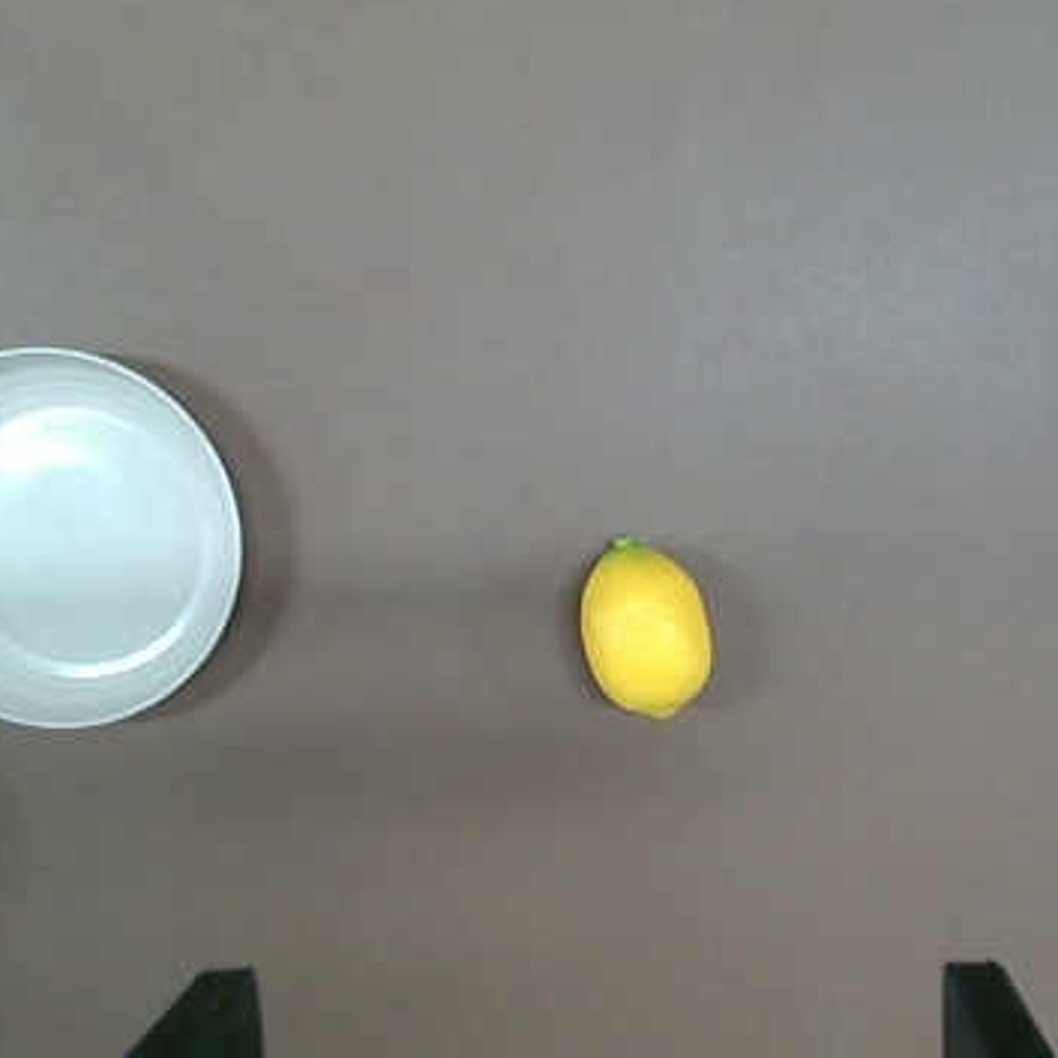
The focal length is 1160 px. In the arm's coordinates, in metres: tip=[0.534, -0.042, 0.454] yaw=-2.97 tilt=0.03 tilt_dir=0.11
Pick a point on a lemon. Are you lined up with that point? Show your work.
Lemon: at (645, 621)
Spot straight below the gripper: (673, 587)
Error right in the image ≈ -0.014 m
Error up in the image ≈ -0.016 m
Image right, in the arm's axes = (cos(yaw), sin(yaw)) = (cos(-2.97), sin(-2.97)) = (-0.985, -0.171)
Image up, in the arm's axes = (-sin(yaw), cos(yaw)) = (0.171, -0.985)
Move = error right × image right + error up × image up = -0.014 × (-0.985, -0.171) + (-0.016) × (0.171, -0.985) = (0.011, 0.018) m
Goal = tip + move = (0.534, -0.042) + (0.011, 0.018) = (0.545, -0.024) m
Length of the move = √(0.011² + 0.018²) = 0.021 m
Lined up (within 0.02 m)? 0.021 ≥ 0.02, so no
